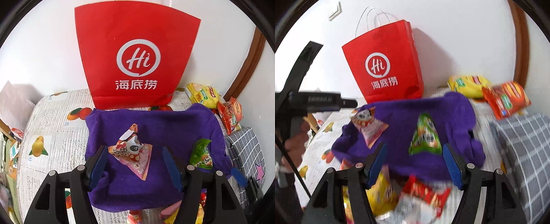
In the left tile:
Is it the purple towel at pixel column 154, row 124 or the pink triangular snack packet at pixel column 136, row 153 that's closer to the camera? the pink triangular snack packet
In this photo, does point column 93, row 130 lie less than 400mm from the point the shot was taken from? yes
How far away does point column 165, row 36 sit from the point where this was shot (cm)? 13.8cm
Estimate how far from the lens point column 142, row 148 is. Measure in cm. 18.4cm
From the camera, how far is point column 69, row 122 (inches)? 10.1in
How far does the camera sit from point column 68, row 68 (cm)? 26.0cm
